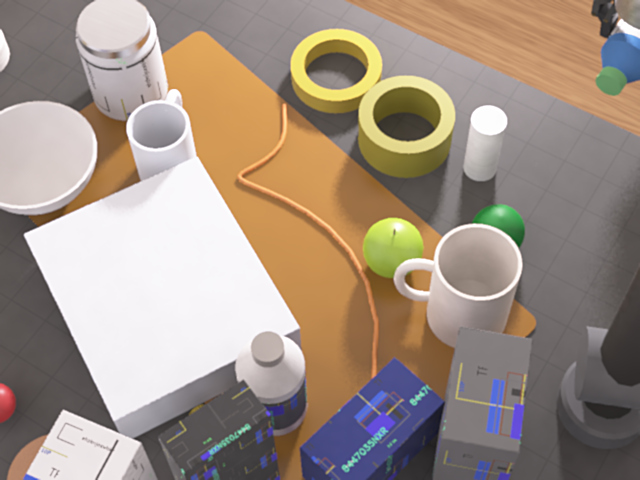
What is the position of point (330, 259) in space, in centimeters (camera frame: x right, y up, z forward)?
(1.1, -2.1, 119.2)

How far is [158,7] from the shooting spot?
4.526ft

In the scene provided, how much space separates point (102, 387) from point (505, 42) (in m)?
1.645

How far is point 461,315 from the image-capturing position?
107.4 centimetres

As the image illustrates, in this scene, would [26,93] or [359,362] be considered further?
[26,93]

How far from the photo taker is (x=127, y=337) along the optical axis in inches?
42.69

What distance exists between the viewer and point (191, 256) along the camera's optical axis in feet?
3.704

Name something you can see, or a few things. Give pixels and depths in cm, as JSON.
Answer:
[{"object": "box", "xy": [375, 429], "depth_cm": 100.9}]

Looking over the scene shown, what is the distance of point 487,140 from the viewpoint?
1175 mm

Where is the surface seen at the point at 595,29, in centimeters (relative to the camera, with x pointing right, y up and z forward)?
(61.4, 46.9, 248.4)

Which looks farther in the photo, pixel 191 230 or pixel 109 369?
pixel 191 230

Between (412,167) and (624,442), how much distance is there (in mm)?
370

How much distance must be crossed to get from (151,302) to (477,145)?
382 millimetres

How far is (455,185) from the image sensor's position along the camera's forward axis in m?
1.240

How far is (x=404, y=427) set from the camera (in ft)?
3.314

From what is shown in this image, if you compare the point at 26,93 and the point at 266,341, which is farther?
the point at 26,93

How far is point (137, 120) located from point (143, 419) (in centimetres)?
32.7

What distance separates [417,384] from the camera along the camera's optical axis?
1031 mm
